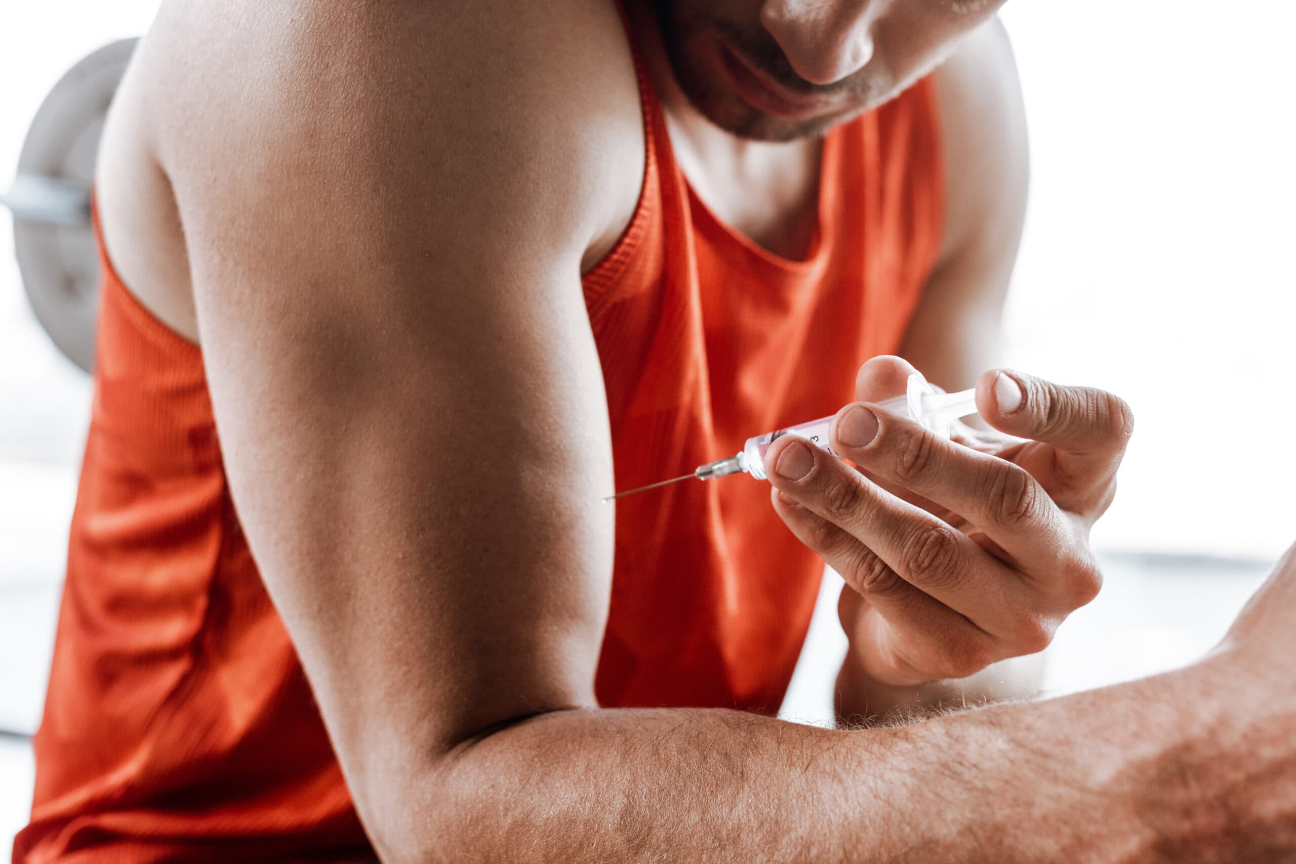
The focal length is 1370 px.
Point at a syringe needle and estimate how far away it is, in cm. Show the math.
Pixel: (648, 487)
Edge pixels: (603, 500), (696, 474)
Size in pixels = √((696 − 603)² + (500 − 474)²) = 97 px
Real size ≈ 3.5 cm
Depth = focal length × real size ÷ size in pixels = 1370 × 3.5 ÷ 97 = 49.4 cm
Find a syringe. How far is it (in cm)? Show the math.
Pixel: (818, 432)
Edge pixels: (603, 499), (973, 393)
Size in pixels = √((973 − 603)² + (499 − 393)²) = 385 px
Real size ≈ 13.5 cm
Depth = focal length × real size ÷ size in pixels = 1370 × 13.5 ÷ 385 = 48.0 cm
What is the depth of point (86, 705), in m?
0.585
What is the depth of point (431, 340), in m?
0.454
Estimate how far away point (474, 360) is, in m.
0.455
